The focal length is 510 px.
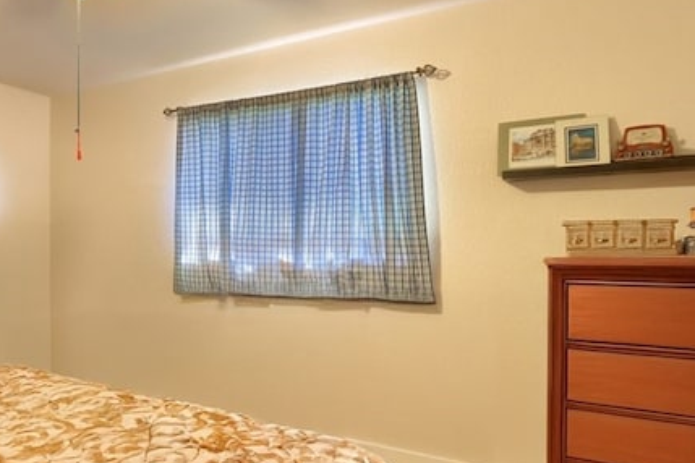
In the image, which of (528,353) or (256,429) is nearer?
(256,429)

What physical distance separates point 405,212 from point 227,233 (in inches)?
42.1

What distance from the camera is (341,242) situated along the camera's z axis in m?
2.70

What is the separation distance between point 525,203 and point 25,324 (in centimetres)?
339

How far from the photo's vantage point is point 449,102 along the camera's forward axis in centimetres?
260

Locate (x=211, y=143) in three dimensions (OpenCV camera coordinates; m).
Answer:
(-0.83, -0.53, 3.04)

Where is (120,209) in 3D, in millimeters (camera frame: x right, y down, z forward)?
(-1585, -154, 3392)

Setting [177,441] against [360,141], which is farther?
[360,141]

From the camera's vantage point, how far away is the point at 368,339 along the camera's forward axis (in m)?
2.69

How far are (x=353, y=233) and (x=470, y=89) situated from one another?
875 mm

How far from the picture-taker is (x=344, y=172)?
8.88 ft

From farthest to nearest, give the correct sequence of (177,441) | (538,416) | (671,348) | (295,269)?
1. (295,269)
2. (538,416)
3. (671,348)
4. (177,441)

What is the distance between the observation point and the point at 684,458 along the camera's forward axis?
67.9 inches

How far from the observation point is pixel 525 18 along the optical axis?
2488mm

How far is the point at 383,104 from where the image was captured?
2.64 metres

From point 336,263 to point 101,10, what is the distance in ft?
5.54

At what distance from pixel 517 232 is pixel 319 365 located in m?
1.23

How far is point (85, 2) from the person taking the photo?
2.30 meters

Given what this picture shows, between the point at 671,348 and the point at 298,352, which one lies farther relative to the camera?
the point at 298,352

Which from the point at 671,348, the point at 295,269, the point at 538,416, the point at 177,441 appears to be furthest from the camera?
the point at 295,269

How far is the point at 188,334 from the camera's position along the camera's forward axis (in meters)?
3.12

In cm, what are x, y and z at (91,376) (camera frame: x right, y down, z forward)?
(-185, 105, 340)

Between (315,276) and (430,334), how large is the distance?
67cm
